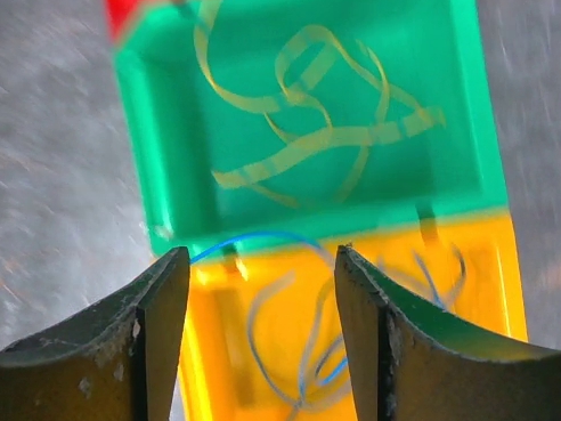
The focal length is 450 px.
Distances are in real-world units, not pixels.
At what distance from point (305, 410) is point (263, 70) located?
204 millimetres

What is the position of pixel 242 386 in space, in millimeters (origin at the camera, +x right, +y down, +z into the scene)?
(-24, 112, 284)

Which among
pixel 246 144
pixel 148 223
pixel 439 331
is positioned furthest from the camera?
pixel 246 144

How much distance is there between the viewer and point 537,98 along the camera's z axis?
26.0 centimetres

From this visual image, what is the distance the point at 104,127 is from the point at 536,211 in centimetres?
27.1

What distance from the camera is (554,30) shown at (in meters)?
0.257

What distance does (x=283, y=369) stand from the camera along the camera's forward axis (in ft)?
0.922

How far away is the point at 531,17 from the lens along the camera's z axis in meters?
0.257

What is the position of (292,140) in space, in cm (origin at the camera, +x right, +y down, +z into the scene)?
(0.7, -4.2, 27.0)

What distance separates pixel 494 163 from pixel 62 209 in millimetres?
257

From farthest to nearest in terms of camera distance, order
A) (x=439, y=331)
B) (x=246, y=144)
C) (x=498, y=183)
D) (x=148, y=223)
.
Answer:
(x=246, y=144) > (x=148, y=223) > (x=498, y=183) > (x=439, y=331)

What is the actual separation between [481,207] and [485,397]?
0.155 metres

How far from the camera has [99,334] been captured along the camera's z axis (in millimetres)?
79

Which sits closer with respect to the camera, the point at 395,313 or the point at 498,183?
the point at 395,313

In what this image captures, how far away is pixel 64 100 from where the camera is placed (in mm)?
285

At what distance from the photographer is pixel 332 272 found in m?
0.273

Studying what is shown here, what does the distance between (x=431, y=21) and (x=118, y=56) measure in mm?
162

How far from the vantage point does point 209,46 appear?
0.242 metres

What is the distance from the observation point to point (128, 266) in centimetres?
29.0

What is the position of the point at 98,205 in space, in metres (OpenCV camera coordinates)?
(-0.119, -0.003, 0.288)

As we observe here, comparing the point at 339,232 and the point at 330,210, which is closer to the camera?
the point at 339,232

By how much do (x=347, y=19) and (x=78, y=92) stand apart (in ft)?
0.577
